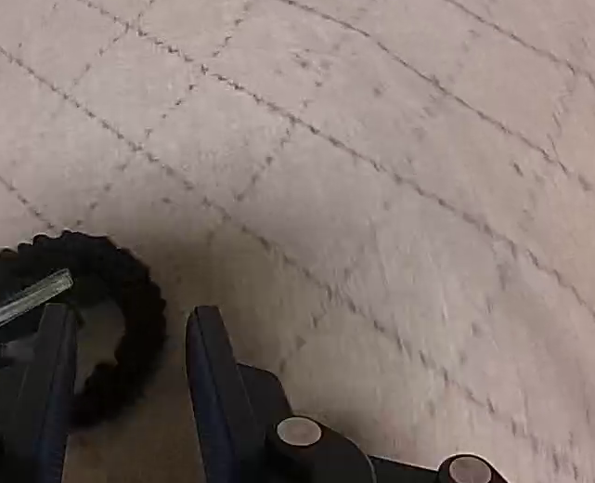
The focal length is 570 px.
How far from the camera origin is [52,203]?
150 mm

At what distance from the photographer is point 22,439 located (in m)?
0.07

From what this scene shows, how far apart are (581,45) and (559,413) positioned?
10.3 centimetres

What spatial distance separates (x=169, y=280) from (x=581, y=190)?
0.11 meters

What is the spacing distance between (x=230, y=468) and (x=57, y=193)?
10.6 centimetres

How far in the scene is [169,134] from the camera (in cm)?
15.6

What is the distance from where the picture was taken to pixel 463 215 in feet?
0.46

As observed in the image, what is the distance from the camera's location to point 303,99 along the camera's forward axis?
0.509 ft

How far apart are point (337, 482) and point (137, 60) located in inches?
5.51

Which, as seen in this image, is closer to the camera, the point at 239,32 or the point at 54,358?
the point at 54,358

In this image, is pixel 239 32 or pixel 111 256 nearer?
pixel 111 256

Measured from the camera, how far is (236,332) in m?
0.13

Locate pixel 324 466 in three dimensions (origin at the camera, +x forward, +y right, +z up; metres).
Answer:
(0.078, 0.005, -0.032)

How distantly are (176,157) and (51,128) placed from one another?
0.04 m

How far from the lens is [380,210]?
14.1cm

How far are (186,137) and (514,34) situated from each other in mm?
103

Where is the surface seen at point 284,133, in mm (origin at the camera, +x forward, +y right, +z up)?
(152, -3, 29)

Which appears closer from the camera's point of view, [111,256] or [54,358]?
[54,358]

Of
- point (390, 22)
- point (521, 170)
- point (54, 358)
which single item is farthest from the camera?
point (390, 22)

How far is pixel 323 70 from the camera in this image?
0.519ft

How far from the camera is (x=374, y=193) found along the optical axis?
0.469ft

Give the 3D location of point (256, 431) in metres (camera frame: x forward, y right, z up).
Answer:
(0.084, -0.005, -0.029)

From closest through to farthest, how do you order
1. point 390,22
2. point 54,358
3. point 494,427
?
1. point 54,358
2. point 494,427
3. point 390,22
